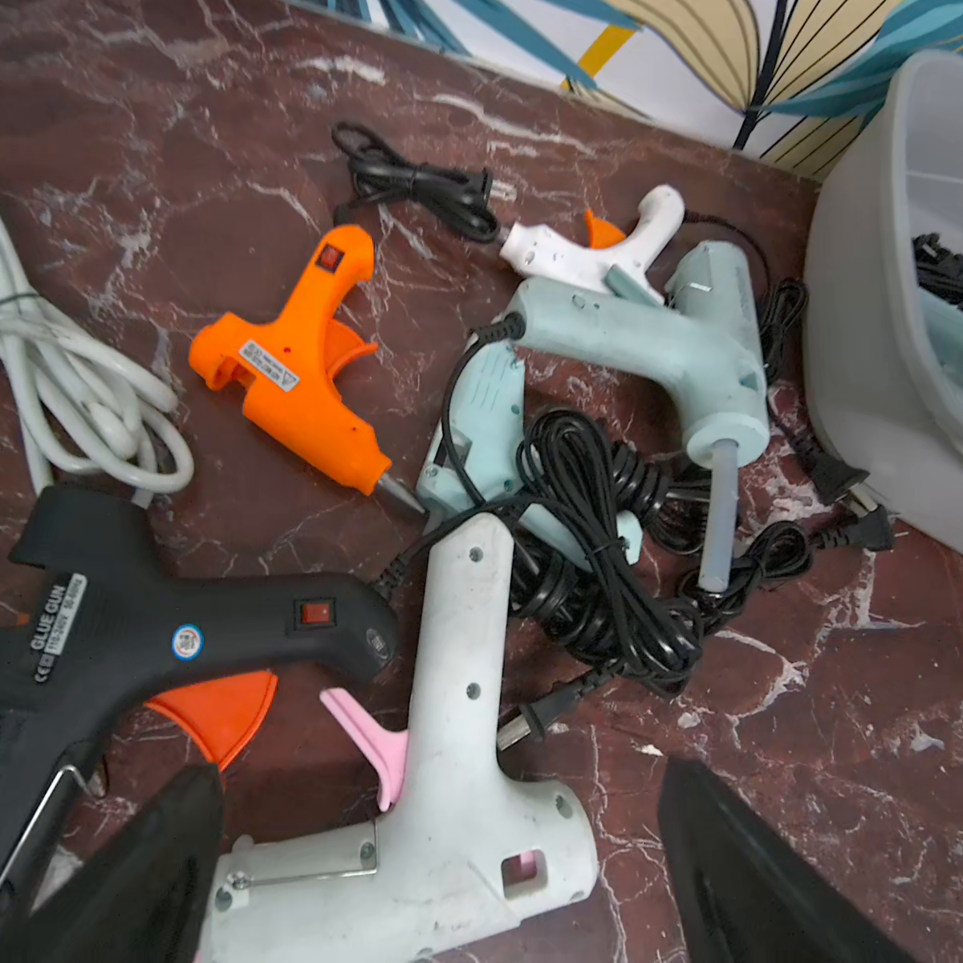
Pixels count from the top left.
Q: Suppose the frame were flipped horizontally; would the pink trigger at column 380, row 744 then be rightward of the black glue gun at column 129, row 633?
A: no
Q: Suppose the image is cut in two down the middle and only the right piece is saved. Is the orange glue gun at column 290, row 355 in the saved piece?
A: no
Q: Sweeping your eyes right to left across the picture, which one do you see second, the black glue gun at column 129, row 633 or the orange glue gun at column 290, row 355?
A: the black glue gun
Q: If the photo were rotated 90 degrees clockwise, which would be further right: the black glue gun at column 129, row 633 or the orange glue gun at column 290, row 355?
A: the orange glue gun
